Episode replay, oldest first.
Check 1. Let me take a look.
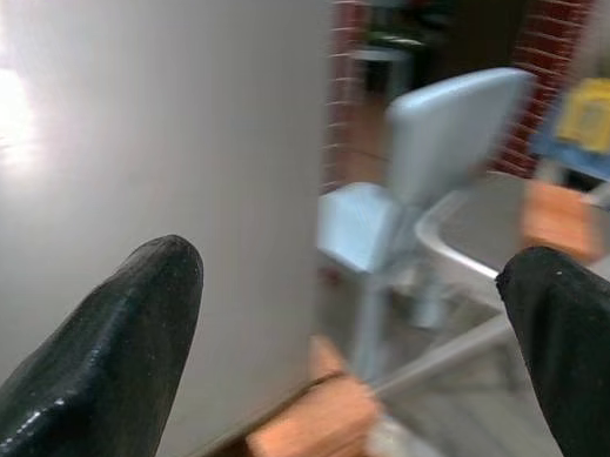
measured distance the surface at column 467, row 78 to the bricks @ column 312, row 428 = 62.6cm
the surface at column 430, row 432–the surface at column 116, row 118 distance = 82.8cm
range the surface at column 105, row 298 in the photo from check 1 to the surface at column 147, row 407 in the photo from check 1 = 1.9cm
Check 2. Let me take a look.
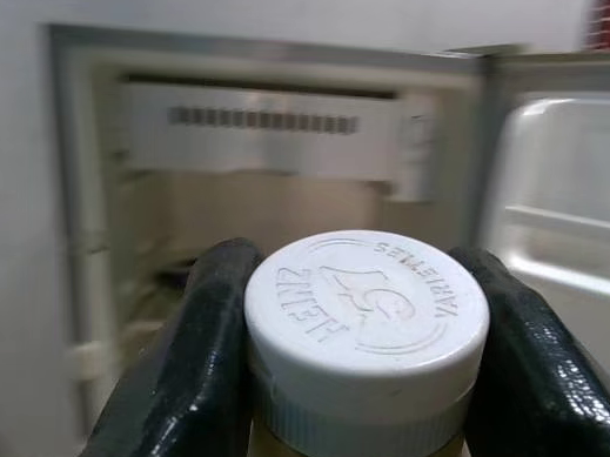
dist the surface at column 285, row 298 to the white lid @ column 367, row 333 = 1.4cm
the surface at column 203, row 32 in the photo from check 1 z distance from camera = 39.2cm
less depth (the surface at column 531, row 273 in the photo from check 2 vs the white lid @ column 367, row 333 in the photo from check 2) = the white lid @ column 367, row 333 in the photo from check 2
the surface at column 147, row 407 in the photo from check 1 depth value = 7.5cm
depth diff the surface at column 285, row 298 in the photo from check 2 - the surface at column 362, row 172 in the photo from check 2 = -47.5cm
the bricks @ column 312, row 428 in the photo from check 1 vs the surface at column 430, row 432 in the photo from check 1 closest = the bricks @ column 312, row 428 in the photo from check 1
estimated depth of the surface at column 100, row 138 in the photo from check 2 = 51.7cm
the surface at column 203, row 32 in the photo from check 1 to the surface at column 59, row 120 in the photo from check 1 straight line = 13.2cm
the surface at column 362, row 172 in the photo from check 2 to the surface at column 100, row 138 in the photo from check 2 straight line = 28.8cm
